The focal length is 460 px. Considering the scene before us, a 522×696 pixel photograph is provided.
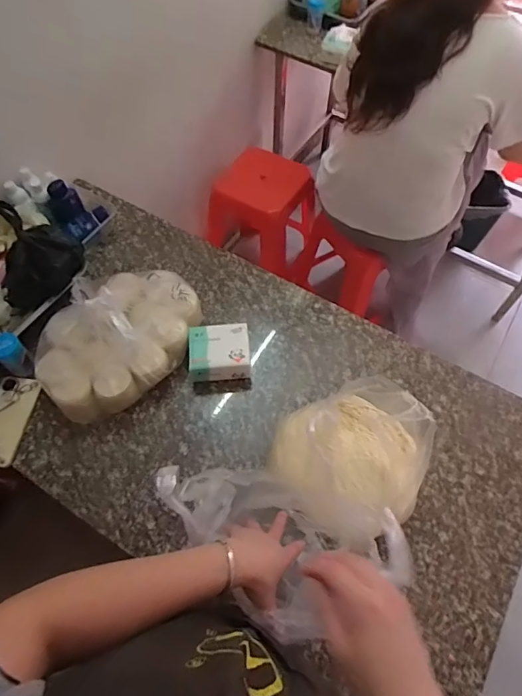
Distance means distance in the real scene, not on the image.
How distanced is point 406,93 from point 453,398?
0.672 meters

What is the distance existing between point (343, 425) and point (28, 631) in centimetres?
51.0

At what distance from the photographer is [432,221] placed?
4.031 feet

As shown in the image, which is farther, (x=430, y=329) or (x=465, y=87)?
(x=430, y=329)

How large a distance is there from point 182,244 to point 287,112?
39.69 inches

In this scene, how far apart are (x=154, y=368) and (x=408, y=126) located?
794mm

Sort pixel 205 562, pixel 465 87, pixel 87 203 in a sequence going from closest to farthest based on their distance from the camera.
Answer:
1. pixel 205 562
2. pixel 465 87
3. pixel 87 203

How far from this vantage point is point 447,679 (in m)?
0.641

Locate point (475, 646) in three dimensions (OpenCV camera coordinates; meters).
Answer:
(0.309, 0.430, 0.661)

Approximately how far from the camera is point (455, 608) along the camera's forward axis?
684mm

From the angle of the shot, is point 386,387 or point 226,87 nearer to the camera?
point 386,387

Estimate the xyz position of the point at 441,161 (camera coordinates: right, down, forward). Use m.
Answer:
(0.429, -0.445, 1.092)

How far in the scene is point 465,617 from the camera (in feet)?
2.227

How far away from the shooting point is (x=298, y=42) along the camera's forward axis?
1.507 m

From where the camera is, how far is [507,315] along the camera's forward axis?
1.786 m

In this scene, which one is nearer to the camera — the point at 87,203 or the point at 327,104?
the point at 87,203

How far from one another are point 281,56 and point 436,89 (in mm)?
771

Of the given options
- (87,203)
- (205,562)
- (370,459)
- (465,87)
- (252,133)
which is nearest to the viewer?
(205,562)

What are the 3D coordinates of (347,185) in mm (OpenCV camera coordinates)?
(239, -451, 1274)

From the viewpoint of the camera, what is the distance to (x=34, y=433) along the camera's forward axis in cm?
82.5

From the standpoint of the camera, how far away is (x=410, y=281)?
4.724 feet

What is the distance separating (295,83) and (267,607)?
1743 millimetres

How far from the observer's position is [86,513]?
29.48 inches
